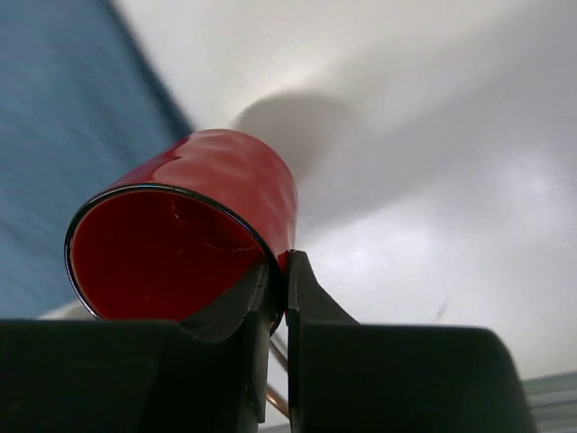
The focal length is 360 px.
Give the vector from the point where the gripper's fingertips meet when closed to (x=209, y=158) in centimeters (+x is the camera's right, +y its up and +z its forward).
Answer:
(-3.1, 4.3, 0.2)

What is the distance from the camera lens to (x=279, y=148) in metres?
0.23

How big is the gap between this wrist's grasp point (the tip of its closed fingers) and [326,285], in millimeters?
127

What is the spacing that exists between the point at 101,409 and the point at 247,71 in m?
0.22

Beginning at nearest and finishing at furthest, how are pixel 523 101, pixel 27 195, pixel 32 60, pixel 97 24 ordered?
pixel 523 101, pixel 97 24, pixel 32 60, pixel 27 195

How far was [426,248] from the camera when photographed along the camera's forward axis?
235 millimetres

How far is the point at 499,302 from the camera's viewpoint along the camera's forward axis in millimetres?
236

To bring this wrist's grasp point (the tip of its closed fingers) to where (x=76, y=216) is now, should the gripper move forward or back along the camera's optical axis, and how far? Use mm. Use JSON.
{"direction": "back", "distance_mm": 20}

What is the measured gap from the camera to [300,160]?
0.769 feet

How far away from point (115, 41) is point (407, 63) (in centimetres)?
18.7

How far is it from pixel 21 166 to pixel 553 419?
46.6cm

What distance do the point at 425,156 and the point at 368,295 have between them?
11.0 centimetres

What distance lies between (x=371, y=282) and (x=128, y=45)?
0.23 metres

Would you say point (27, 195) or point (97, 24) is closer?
point (97, 24)

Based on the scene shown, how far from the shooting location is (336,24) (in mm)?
197

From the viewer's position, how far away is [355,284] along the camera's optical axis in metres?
0.26

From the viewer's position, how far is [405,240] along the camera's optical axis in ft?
0.78

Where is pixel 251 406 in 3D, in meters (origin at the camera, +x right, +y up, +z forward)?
(-0.009, -0.040, 0.074)

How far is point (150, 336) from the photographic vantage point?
33mm

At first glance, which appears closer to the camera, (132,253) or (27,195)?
(132,253)

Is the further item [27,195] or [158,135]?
[27,195]

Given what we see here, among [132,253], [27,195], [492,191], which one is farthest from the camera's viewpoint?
[27,195]

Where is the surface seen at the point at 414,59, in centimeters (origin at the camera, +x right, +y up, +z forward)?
(6.5, 8.5, 19.4)

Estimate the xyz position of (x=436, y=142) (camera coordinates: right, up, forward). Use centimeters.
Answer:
(8.3, 4.2, 20.7)

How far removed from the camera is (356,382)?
0.03 m

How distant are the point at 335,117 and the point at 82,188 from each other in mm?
216

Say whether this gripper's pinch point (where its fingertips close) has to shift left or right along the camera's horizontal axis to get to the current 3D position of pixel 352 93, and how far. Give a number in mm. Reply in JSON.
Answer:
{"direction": "right", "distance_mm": 39}
